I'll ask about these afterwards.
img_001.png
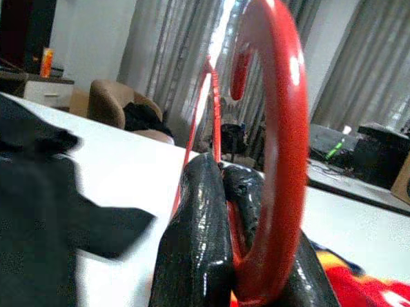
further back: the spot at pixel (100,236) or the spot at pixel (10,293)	spot at pixel (100,236)
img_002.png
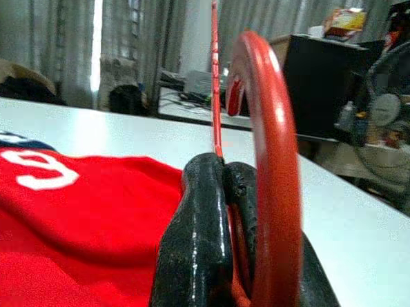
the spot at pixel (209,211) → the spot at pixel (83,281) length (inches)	5.9
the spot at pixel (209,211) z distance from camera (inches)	2.6
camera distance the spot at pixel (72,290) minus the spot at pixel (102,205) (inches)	-2.7
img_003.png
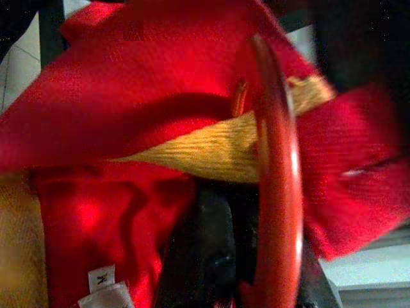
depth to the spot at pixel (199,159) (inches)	2.7
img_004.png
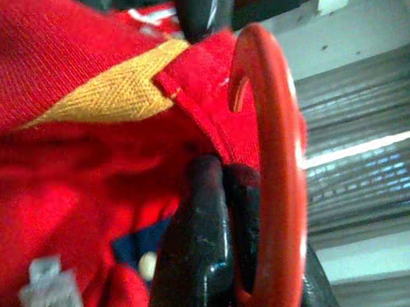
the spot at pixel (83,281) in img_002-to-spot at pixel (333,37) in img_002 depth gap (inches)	34.7
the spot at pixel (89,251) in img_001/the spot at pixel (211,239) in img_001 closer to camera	spot at pixel (211,239) in img_001
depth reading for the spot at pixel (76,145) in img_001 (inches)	15.3
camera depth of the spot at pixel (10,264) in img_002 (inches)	6.7
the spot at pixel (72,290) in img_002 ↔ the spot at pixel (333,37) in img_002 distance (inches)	46.5
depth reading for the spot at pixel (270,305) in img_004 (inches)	2.7
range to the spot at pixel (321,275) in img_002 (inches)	2.8
